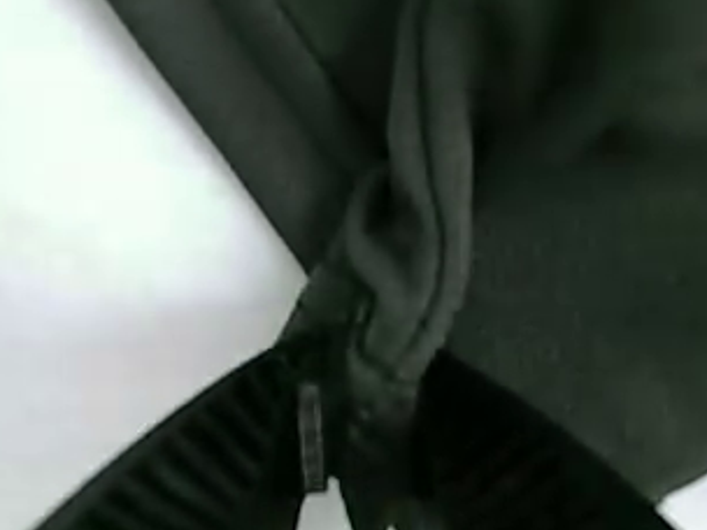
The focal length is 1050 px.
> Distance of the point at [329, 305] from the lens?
12.7 centimetres.
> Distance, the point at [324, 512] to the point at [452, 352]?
3.0 centimetres.
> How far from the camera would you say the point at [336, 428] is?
12.2 centimetres.
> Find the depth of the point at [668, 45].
11.5 centimetres.
